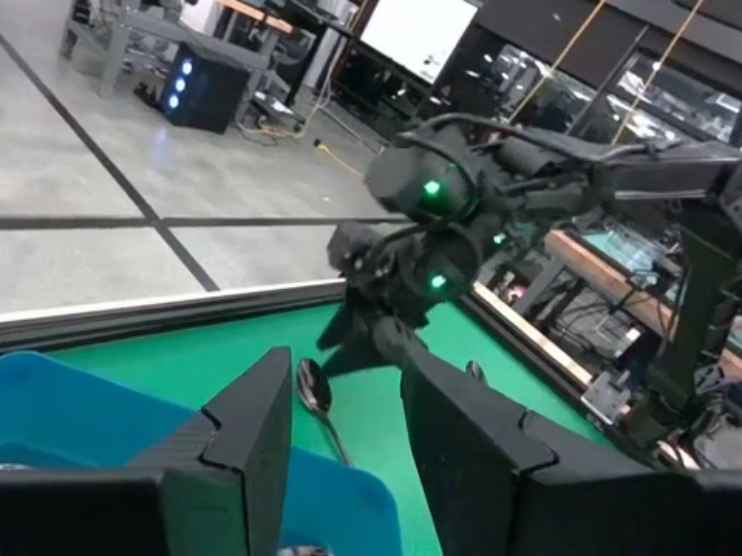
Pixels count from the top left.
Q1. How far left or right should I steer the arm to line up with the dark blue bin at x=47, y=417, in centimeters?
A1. 16.1 centimetres left

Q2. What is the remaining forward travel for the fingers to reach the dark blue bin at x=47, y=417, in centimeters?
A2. 15.2 centimetres

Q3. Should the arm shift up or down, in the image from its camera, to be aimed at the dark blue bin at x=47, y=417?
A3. Down

